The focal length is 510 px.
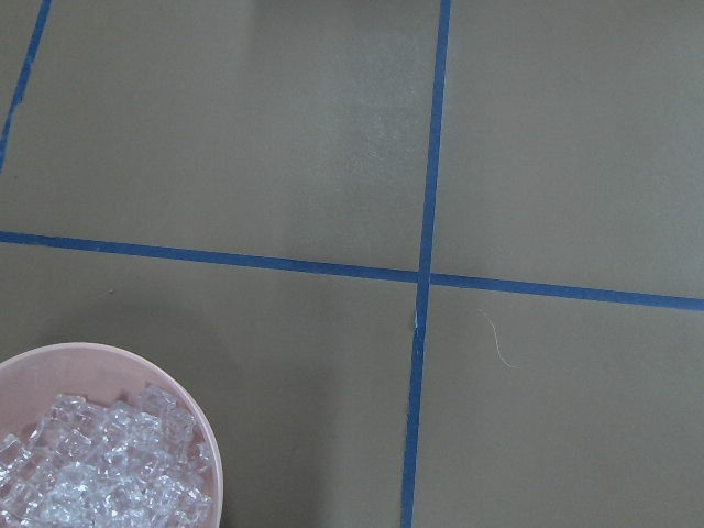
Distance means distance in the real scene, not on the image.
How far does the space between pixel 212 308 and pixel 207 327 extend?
1.7 centimetres

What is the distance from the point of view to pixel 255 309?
441 mm

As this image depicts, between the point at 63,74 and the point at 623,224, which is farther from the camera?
the point at 63,74

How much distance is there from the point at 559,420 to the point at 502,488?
0.072 m

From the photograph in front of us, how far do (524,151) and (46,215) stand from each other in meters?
0.443

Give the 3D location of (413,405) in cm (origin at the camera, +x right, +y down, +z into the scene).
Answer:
(4.9, 11.8, 42.1)

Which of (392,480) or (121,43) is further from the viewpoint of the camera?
(121,43)

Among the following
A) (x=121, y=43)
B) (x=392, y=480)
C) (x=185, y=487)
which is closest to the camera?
(x=185, y=487)

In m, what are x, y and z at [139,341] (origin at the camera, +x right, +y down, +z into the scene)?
(-0.183, 0.068, 0.435)

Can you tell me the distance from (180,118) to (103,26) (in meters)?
0.134

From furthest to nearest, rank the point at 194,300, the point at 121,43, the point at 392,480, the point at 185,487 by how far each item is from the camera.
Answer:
the point at 121,43 → the point at 194,300 → the point at 392,480 → the point at 185,487

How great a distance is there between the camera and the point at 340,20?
0.509 meters

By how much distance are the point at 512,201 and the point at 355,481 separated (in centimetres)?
27.6

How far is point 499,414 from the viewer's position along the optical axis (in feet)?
1.374

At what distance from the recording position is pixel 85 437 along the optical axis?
1.260 ft

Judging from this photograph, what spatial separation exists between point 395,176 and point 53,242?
315 mm

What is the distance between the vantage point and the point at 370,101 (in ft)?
1.598

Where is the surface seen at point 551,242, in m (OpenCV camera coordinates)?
(0.176, -0.018, 0.453)

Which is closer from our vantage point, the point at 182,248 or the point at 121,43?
the point at 182,248

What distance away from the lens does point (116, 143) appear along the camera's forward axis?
0.479 meters

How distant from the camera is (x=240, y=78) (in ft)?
1.621

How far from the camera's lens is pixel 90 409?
396 millimetres

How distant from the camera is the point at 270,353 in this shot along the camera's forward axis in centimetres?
43.2
